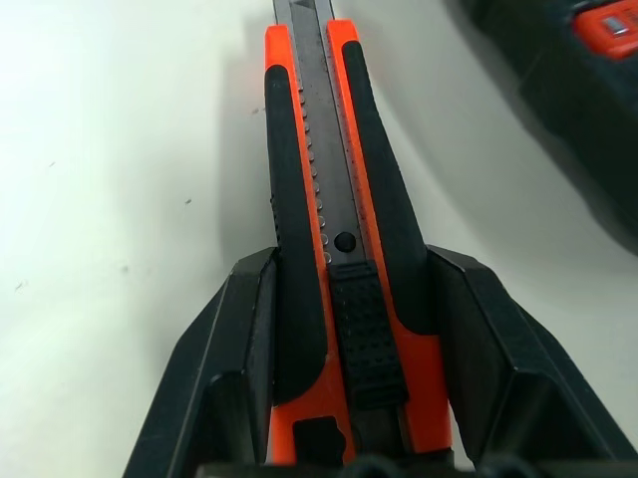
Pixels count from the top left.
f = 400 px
what depth is point (320, 416) at
Answer in centimetres. Leave out the unit.
Answer: 7.8
Tell me the distance from the viewpoint to point (425, 66). Answer in centimetres. Leave out the unit.
Answer: 12.0
Work out how far point (172, 162) is from the camera's viewpoint. Answer in centimetres. Leave out the unit.
Answer: 11.1
